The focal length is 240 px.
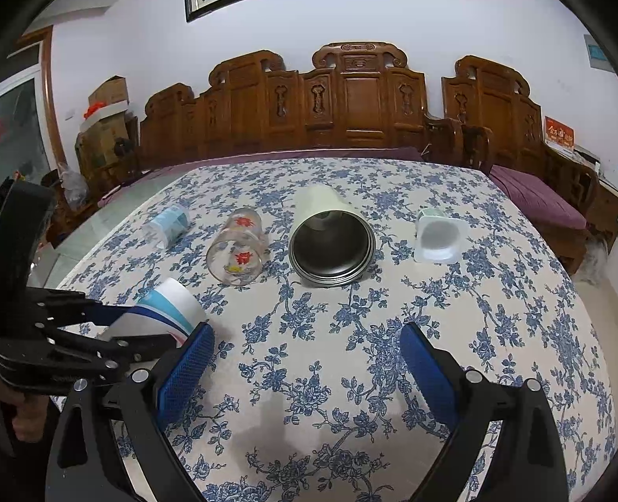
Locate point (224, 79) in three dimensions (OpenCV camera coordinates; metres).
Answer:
(-0.545, -1.121, 1.212)

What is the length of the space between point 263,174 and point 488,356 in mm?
617

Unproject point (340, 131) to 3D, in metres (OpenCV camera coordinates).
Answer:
(0.172, -0.657, 1.207)

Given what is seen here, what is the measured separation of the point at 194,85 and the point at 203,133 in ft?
1.320

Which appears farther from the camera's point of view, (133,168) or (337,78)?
(133,168)

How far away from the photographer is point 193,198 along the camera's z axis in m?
0.546

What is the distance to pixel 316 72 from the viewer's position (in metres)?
1.096

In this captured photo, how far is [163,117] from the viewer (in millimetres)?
1418

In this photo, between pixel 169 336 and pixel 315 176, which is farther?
pixel 315 176

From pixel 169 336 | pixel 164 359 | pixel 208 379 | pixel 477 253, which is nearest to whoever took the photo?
pixel 164 359

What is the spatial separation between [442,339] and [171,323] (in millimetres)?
237

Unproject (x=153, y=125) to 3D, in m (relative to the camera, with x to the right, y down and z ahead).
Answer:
(-1.241, -1.026, 1.460)

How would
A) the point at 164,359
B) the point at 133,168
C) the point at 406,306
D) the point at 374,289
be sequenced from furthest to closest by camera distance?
the point at 133,168 > the point at 374,289 > the point at 406,306 > the point at 164,359

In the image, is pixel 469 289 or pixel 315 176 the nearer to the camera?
pixel 469 289

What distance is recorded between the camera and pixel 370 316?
231 millimetres

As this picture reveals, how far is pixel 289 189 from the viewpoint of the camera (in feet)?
1.668

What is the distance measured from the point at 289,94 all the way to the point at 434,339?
141.8cm

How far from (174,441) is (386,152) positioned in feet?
4.135

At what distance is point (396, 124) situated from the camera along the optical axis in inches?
43.71

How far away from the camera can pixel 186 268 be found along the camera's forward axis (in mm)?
325

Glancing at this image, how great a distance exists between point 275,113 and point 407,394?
1460 mm

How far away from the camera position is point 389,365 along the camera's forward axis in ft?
0.608

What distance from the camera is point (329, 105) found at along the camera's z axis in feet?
3.819
